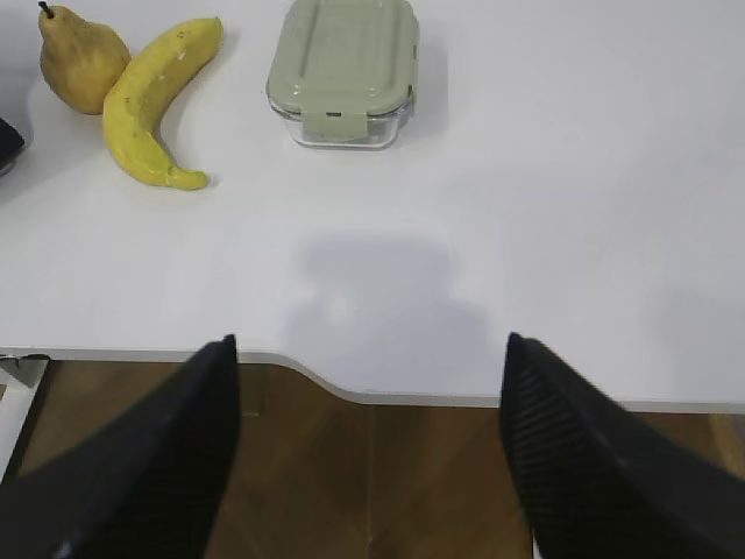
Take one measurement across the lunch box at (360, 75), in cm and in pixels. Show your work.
Actual size ≈ 10.7 cm
Opposite edges: (268, 75), (417, 75)
Apparent size = 417 − 268 = 149 px
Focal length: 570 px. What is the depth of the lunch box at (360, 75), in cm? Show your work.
Distance from the camera = focal length × actual size / apparent size = 570 × 10.7 / 149 = 40.9 cm
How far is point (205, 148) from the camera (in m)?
0.449
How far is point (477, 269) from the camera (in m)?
0.378
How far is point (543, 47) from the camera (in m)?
0.506
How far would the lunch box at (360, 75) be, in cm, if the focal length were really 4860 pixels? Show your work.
Distance from the camera = focal length × actual size / apparent size = 4860 × 10.7 / 149 = 349.0 cm
